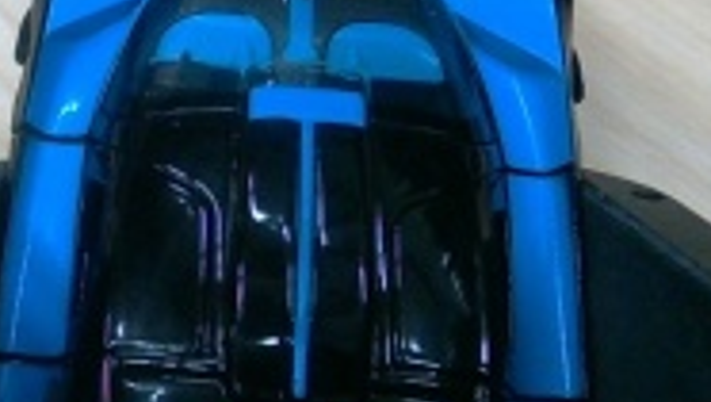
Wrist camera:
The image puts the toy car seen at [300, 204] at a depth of 7.4 cm.
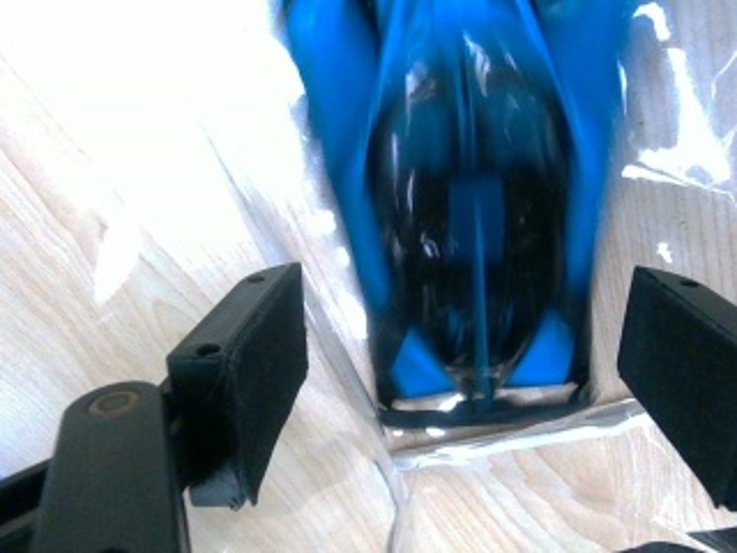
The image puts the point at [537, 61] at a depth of 10.4 cm.
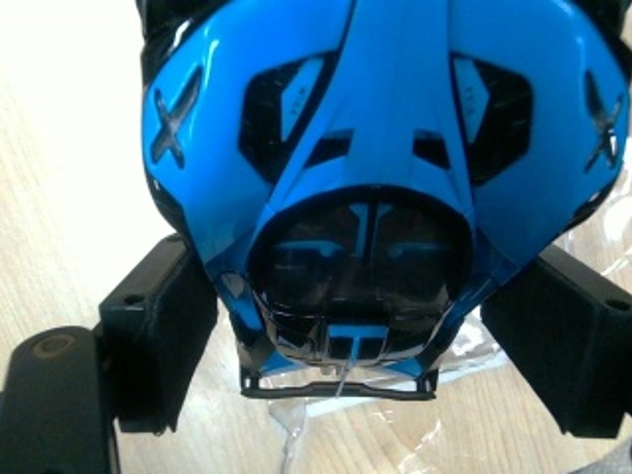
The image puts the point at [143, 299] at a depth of 7.0 cm.
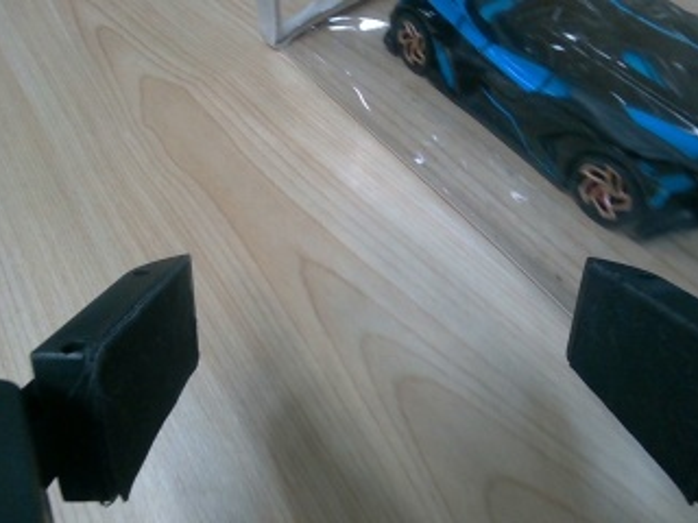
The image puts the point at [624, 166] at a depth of 12.1 cm.
